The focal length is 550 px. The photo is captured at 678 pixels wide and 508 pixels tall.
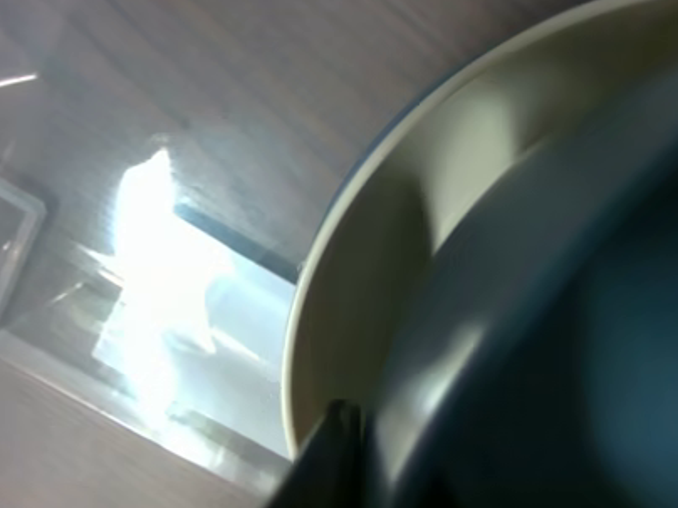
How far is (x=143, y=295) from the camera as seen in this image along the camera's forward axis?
218 millimetres

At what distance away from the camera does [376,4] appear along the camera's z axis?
17.0 cm

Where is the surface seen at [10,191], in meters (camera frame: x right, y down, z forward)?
(-0.124, -0.024, 0.210)

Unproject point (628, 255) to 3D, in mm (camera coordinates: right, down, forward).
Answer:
(60, 0, 111)

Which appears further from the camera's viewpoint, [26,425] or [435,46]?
[26,425]

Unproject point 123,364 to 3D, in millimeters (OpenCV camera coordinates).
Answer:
(-89, 46, 230)

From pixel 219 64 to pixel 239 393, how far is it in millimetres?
129

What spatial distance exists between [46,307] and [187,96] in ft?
0.35

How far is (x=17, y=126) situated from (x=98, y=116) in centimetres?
3.2

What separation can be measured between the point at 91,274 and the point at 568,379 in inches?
7.06

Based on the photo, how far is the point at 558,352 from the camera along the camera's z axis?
11.5 cm

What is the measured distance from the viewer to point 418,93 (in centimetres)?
17.8

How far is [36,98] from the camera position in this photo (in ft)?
0.65

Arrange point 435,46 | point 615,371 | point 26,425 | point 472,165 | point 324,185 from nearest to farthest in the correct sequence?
1. point 615,371
2. point 472,165
3. point 435,46
4. point 324,185
5. point 26,425

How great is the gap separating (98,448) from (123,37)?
17.5cm

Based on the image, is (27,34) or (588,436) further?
(27,34)

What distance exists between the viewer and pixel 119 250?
21.3cm

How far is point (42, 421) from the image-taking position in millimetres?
245

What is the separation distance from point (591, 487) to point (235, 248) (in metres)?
0.14

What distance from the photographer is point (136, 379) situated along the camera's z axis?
0.760 ft

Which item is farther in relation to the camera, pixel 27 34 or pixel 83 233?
pixel 83 233

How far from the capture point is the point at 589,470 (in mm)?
123

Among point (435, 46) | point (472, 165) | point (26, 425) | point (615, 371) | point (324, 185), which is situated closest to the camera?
point (615, 371)
